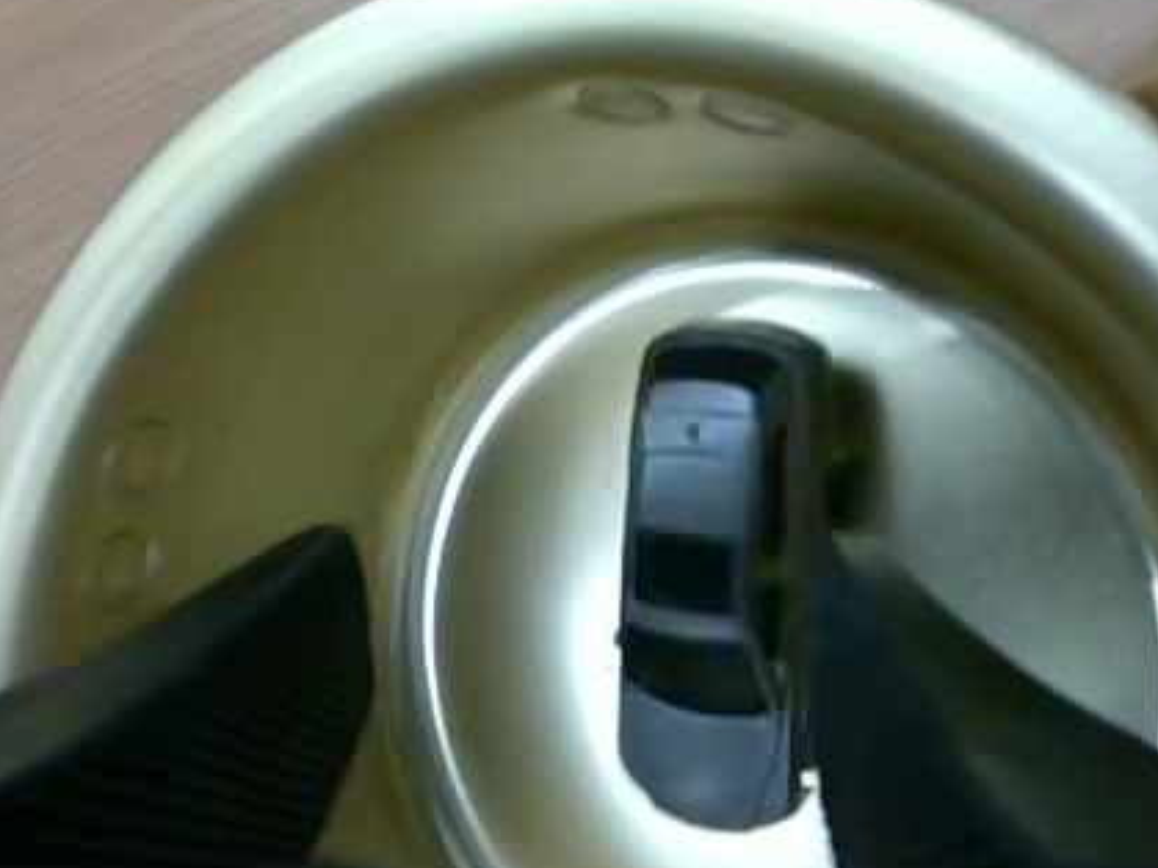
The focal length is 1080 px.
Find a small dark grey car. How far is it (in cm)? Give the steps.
Position in the image: (717, 615)
Opposite edges: (707, 827), (733, 330)
Size in pixels = √((733 - 707)² + (827 - 330)²) = 498 px
True size ≈ 5.9 cm
Depth = focal length · true size / size in pixels = 1080 · 5.9 / 498 = 12.8 cm
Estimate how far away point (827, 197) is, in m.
0.141
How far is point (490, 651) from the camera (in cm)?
17.1
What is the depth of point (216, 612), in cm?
9.8
